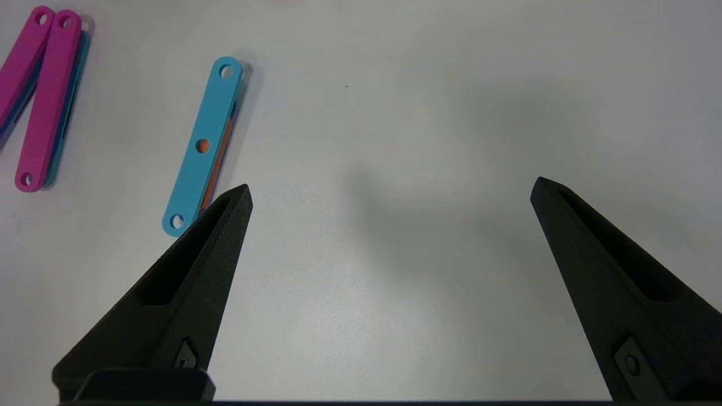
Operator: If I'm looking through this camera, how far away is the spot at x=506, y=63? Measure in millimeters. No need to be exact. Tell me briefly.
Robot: Roughly 221 millimeters from the viewpoint.
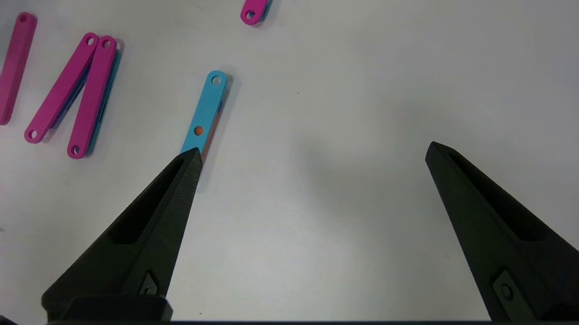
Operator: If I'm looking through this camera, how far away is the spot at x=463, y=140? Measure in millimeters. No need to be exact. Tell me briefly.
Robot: Roughly 248 millimeters from the viewpoint.
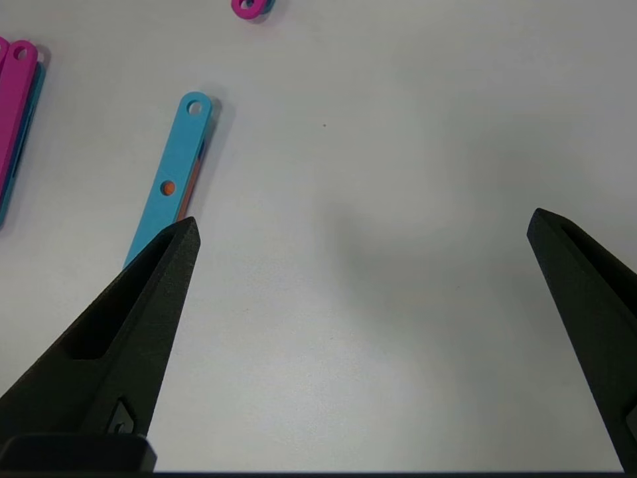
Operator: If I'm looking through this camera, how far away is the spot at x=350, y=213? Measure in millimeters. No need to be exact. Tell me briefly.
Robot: Roughly 244 millimeters from the viewpoint.
